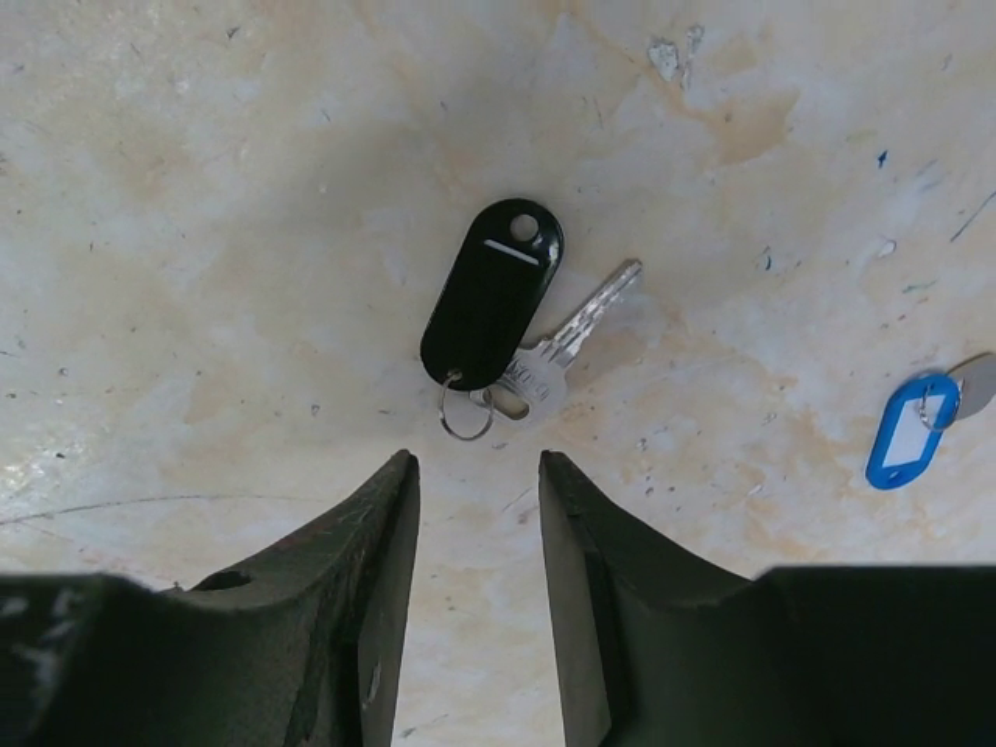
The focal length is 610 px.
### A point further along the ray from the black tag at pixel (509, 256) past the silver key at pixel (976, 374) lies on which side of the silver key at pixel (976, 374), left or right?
right

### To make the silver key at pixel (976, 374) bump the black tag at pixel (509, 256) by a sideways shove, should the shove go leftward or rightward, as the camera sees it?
leftward

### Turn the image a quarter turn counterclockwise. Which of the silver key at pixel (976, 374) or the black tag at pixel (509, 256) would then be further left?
the black tag

